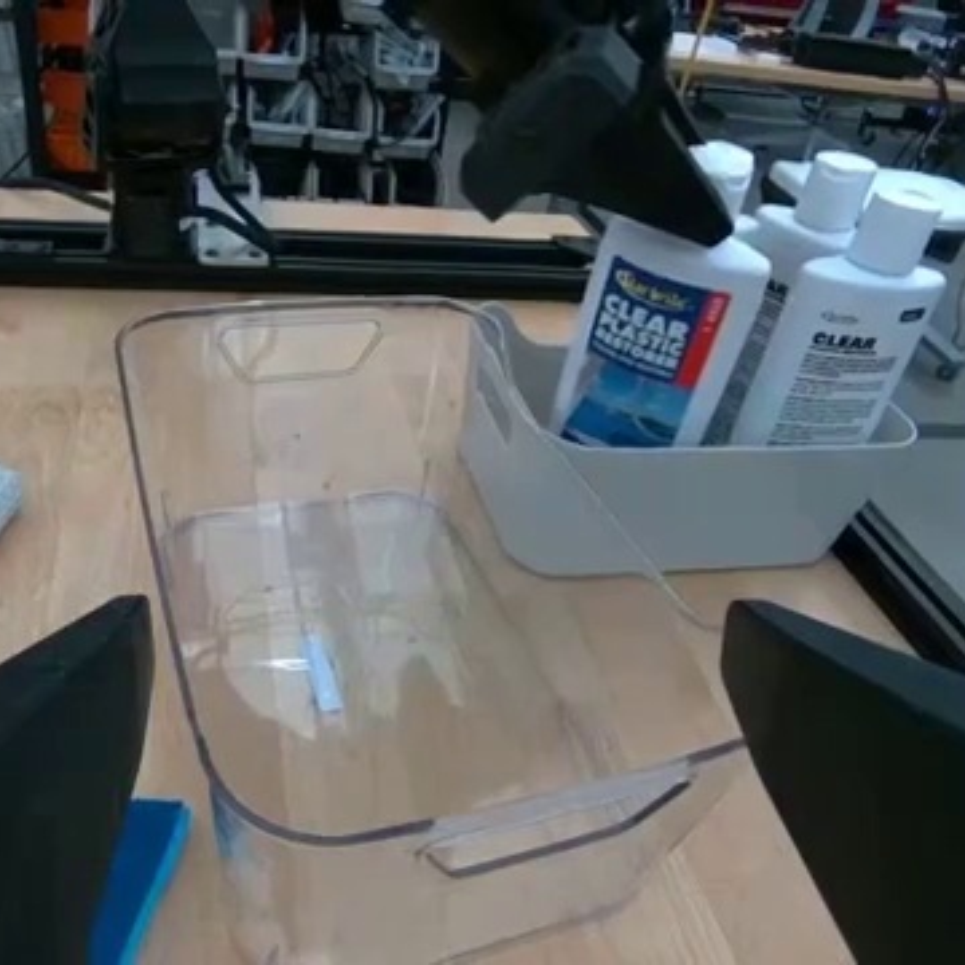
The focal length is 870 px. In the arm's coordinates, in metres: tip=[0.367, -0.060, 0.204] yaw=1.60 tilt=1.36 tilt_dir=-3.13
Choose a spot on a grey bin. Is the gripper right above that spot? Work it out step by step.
Grey bin: pixel (684, 483)
Going straight down, the gripper lands: below the image
Offset right in the image ~ 0.146 m
Offset up in the image ~ 0.252 m
Image right, in the arm's axes = (cos(yaw), sin(yaw)) = (cos(1.60), sin(1.60)) = (-0.029, 1.000)
Image up, in the arm's axes = (-sin(yaw), cos(yaw)) = (-1.000, -0.029)
Move = offset right * image right + offset up * image up = 0.146 * (-0.029, 1.000) + 0.252 * (-1.000, -0.029) = (-0.256, 0.139) m
Target = tip + move = (0.367, -0.060) + (-0.256, 0.139) = (0.111, 0.079) m
Distance to move = sqrt((-0.256)**2 + 0.139**2) = 0.291 m
Lined up (within 0.02 m)? 0.291 >= 0.02, so no
